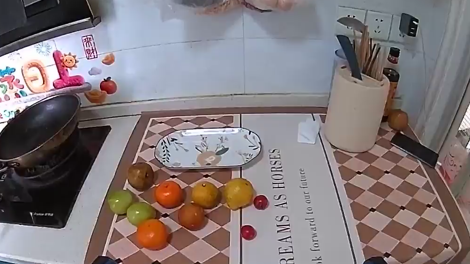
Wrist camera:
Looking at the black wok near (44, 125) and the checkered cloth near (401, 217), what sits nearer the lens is the checkered cloth.
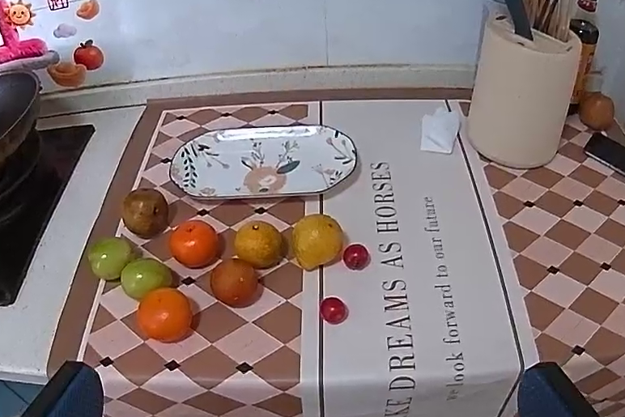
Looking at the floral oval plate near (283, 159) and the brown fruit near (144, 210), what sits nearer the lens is the brown fruit.
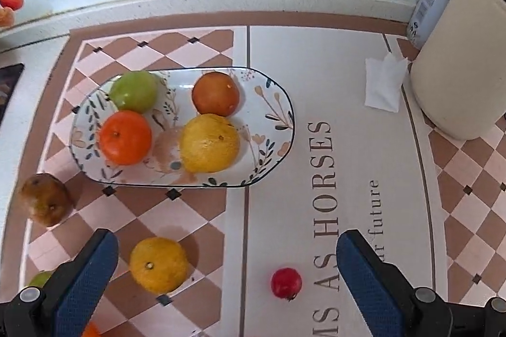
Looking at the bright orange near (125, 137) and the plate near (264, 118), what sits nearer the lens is the bright orange.
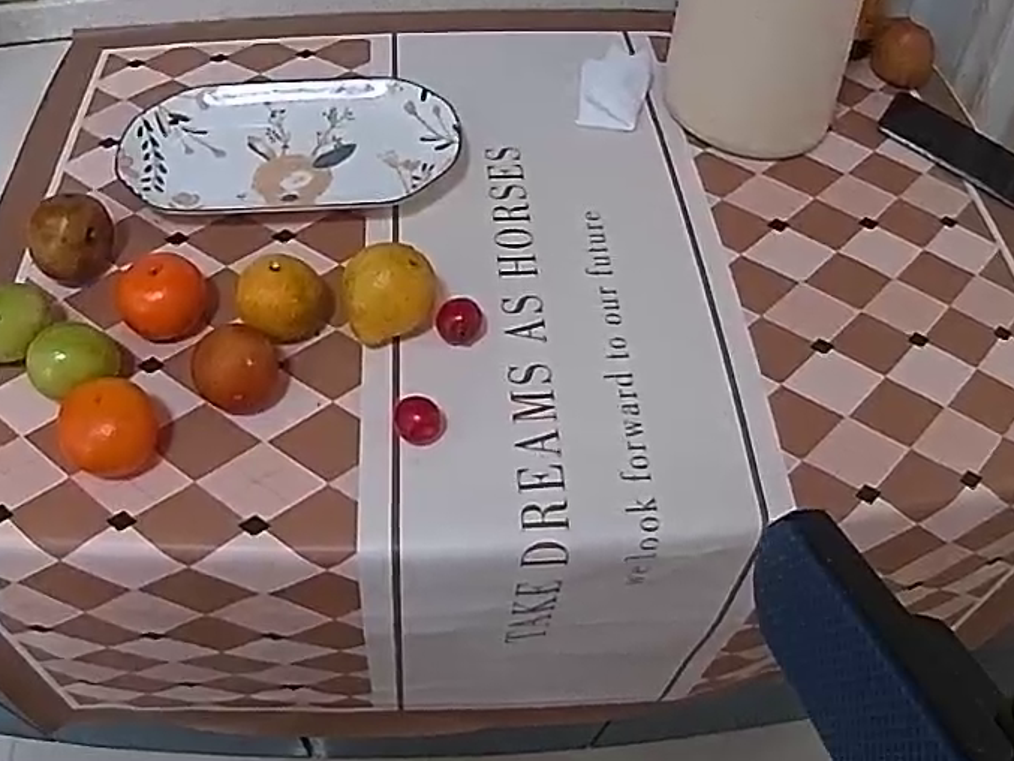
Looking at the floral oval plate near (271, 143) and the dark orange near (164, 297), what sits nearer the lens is the dark orange.
